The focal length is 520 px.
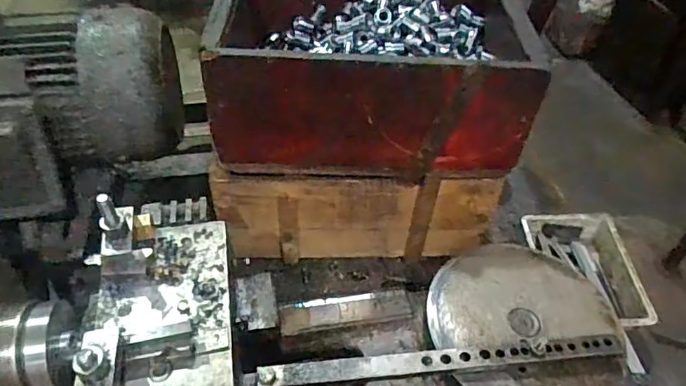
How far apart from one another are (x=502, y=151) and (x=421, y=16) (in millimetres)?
189

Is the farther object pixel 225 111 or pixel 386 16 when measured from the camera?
pixel 386 16

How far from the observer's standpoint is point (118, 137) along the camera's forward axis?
2.025ft

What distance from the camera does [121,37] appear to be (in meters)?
0.59

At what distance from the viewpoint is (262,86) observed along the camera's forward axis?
0.54 m

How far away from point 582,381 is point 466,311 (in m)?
0.12

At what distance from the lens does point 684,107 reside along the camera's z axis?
7.021ft

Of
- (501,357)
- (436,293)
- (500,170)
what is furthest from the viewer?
(500,170)

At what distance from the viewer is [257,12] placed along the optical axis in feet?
2.26

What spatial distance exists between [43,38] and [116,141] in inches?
5.45

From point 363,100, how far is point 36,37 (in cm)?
38.4

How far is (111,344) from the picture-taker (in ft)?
1.28

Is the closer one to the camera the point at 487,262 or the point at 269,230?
the point at 487,262

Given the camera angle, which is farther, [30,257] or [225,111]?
[30,257]

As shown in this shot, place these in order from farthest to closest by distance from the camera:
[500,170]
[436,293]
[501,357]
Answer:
[500,170]
[436,293]
[501,357]

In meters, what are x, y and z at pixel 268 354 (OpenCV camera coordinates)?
(-0.075, 0.161, 0.526)

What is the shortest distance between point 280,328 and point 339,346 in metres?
0.07

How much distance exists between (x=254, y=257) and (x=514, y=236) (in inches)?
14.76

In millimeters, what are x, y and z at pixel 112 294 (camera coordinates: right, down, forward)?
(-202, 89, 459)

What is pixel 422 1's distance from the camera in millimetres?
671

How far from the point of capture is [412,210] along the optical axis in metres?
0.66

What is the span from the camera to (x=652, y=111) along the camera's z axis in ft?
7.65

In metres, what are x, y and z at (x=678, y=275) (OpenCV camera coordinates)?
(0.924, 0.226, 1.453)
